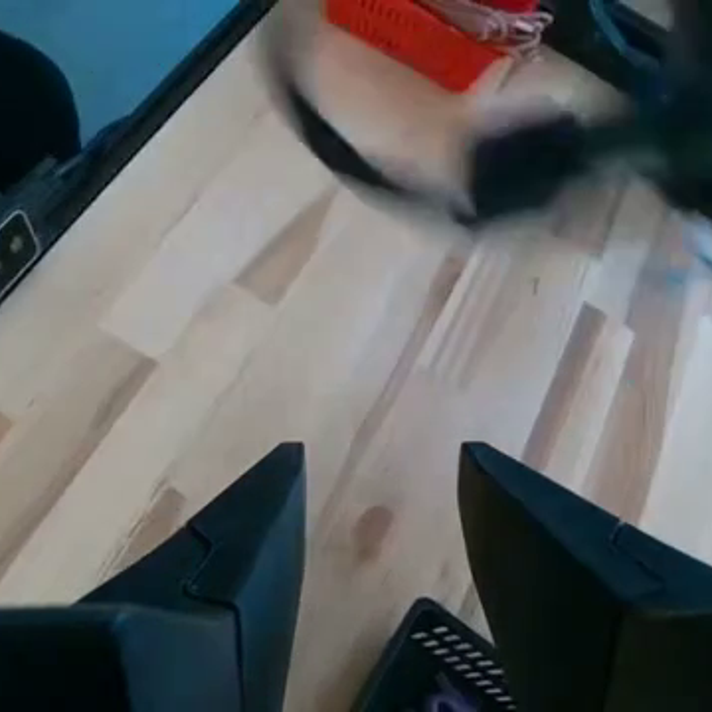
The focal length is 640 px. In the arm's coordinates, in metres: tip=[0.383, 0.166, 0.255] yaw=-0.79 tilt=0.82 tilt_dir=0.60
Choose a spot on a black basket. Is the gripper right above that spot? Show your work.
Black basket: pixel (440, 661)
Spot straight below the gripper: (253, 598)
Offset right in the picture ≈ 0.099 m
Offset up in the picture ≈ -0.031 m
Picture right, in the arm's axes = (cos(yaw), sin(yaw)) = (cos(-0.79), sin(-0.79)) = (0.704, -0.710)
Picture up, in the arm's axes = (-sin(yaw), cos(yaw)) = (0.710, 0.704)
Move = offset right · picture right + offset up · picture up = 0.099 · (0.704, -0.710) + (-0.031) · (0.710, 0.704) = (0.048, -0.092) m
New position = tip + move = (0.383, 0.166) + (0.048, -0.092) = (0.431, 0.074) m
Length of the move = √(0.048² + (-0.092)²) = 0.104 m
Lined up (within 0.02 m)? 0.104 ≥ 0.02, so no
